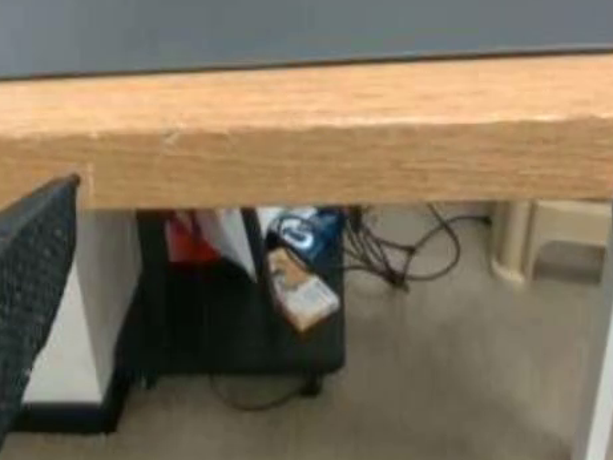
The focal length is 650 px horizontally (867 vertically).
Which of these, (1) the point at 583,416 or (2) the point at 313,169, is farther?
(1) the point at 583,416

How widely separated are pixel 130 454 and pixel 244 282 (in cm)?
33.2

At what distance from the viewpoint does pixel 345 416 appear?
1194mm

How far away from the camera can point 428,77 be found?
0.669 feet

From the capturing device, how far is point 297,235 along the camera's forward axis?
1.398 meters

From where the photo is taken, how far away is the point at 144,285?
4.316ft

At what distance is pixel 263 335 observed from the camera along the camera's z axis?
1232mm

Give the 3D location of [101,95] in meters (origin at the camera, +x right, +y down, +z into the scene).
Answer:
(-0.068, -0.034, 0.213)

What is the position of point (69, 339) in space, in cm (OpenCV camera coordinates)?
(-40.7, 14.1, 111.7)

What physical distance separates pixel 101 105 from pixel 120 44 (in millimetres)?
50

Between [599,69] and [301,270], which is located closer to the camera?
[599,69]

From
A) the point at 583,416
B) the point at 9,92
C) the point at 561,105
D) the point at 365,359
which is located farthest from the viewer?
the point at 365,359

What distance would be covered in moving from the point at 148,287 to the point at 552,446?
737mm

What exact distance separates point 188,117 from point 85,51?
0.243ft

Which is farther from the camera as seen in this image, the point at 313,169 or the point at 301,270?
the point at 301,270

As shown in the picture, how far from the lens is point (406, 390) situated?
122.8 cm

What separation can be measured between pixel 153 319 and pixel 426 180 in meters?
1.097

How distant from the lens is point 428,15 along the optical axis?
0.245 metres

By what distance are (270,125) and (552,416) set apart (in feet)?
3.659

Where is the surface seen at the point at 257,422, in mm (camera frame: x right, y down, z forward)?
(-89, 260, 1192)

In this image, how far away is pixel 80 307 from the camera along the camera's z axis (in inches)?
42.80

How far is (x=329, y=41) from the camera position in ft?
0.757

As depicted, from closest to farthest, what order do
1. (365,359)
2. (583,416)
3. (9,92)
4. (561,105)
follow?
1. (561,105)
2. (9,92)
3. (583,416)
4. (365,359)
